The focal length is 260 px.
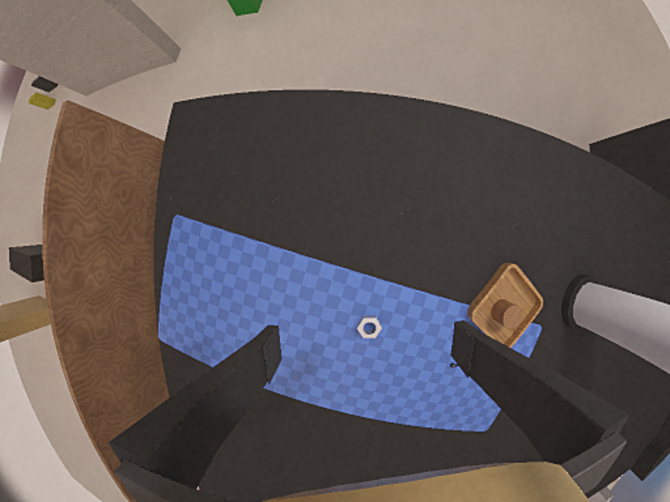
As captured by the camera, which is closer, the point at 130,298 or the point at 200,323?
the point at 200,323

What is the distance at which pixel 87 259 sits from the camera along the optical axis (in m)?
0.33

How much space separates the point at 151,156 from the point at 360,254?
54.4 centimetres

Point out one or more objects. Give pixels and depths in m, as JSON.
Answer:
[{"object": "cylinder", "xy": [507, 314], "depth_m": 0.269}, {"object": "tray", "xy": [511, 292], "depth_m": 0.299}, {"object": "nut", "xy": [372, 331], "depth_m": 0.311}]

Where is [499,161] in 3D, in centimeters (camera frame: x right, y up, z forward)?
(22.0, 12.0, 29.0)

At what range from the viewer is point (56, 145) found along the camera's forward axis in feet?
0.74

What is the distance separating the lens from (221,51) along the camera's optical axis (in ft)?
3.09

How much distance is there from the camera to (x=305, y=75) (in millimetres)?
934

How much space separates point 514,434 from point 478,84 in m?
1.27

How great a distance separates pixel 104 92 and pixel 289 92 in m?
1.78

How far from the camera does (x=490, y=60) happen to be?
869 millimetres

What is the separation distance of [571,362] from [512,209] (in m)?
0.32

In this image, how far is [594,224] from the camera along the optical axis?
28.3cm

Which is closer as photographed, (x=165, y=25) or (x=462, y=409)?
(x=462, y=409)

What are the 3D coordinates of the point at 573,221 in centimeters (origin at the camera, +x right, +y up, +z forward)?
(37.1, 4.6, 28.7)

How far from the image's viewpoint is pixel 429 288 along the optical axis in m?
0.31

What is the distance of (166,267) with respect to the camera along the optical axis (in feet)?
1.08

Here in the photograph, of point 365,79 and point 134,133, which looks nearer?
point 134,133
